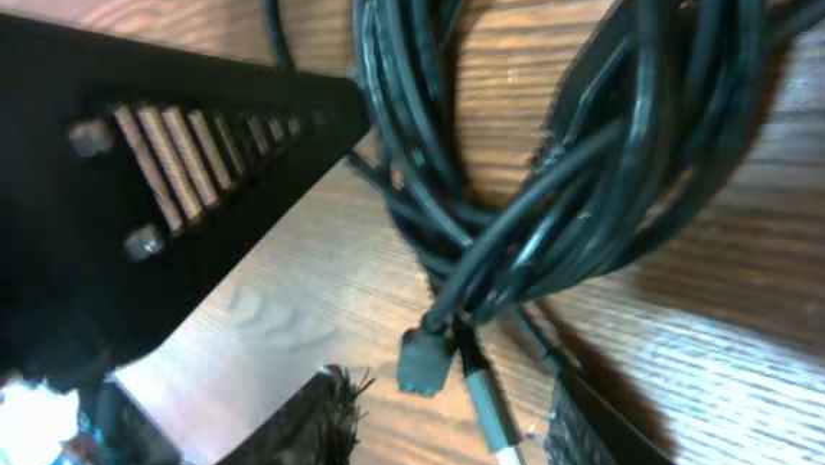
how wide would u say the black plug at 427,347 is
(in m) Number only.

0.014

